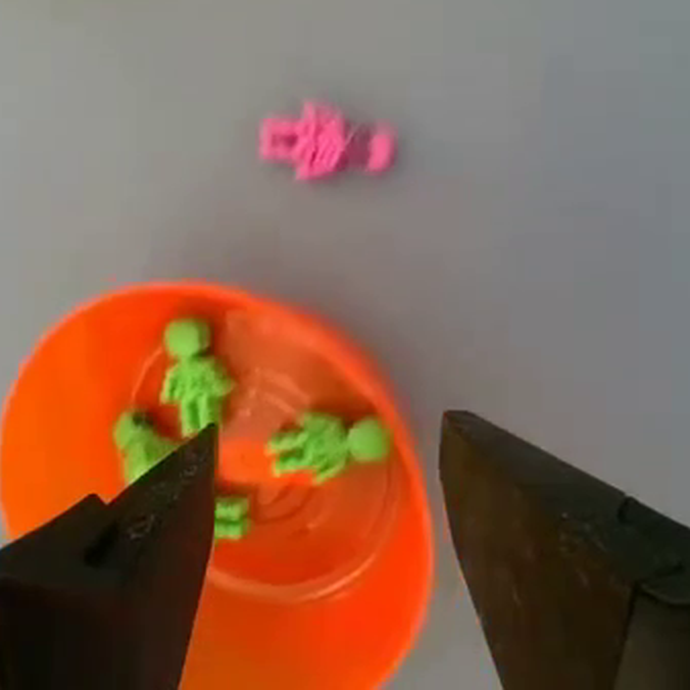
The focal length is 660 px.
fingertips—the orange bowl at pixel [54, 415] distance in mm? 95
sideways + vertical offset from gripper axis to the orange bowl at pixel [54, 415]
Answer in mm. left 64, then down 28
